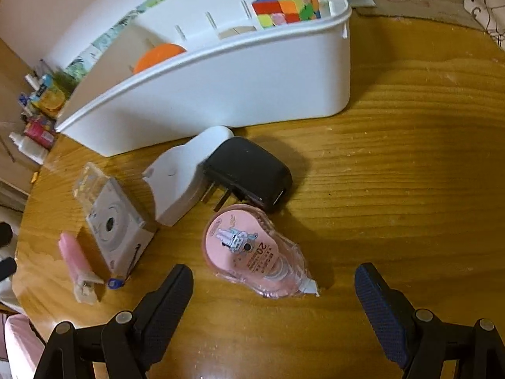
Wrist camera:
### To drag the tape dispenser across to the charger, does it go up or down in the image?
Up

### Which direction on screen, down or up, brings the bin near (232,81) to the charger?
Down

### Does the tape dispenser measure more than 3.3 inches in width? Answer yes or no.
No

